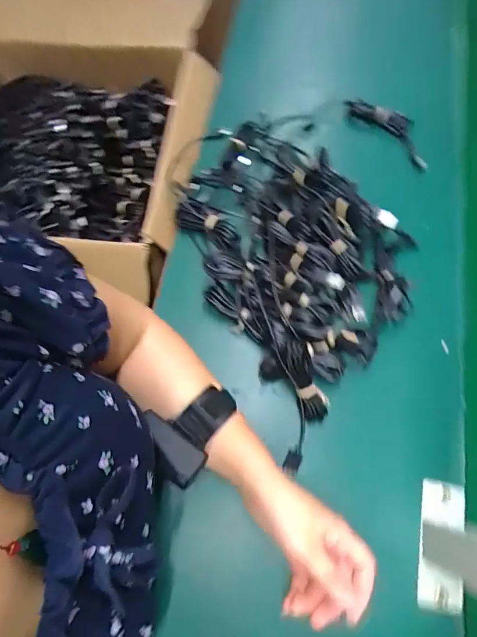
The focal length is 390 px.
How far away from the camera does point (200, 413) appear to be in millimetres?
347

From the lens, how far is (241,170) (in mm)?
485

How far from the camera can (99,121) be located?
0.645 meters

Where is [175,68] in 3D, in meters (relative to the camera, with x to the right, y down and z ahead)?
(-0.105, -0.416, 0.645)

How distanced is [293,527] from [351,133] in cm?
50.4

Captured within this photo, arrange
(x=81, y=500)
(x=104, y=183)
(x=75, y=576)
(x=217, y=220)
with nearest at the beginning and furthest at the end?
1. (x=75, y=576)
2. (x=81, y=500)
3. (x=217, y=220)
4. (x=104, y=183)

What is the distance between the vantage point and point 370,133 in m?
0.537

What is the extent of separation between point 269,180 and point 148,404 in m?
0.300

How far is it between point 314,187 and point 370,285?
13.0 centimetres

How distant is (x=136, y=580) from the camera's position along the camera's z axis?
9.91 inches

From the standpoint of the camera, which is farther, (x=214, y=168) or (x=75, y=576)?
(x=214, y=168)

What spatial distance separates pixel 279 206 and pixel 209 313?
151 mm

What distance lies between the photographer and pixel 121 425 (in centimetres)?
27.0

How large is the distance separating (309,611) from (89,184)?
0.629 metres

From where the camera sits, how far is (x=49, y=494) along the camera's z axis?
8.10 inches

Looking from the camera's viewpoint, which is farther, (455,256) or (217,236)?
(455,256)

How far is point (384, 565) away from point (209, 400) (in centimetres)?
31.2

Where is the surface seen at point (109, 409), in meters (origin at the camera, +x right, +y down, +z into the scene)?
(-0.088, 0.062, 0.263)

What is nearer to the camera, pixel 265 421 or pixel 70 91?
pixel 265 421

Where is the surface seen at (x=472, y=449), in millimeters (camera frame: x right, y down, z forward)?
(406, 227, 671)

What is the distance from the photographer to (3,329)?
0.703ft

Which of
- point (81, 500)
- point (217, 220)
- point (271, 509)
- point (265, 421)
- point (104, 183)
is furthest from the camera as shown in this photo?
point (104, 183)

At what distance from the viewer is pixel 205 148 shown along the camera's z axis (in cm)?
50.9
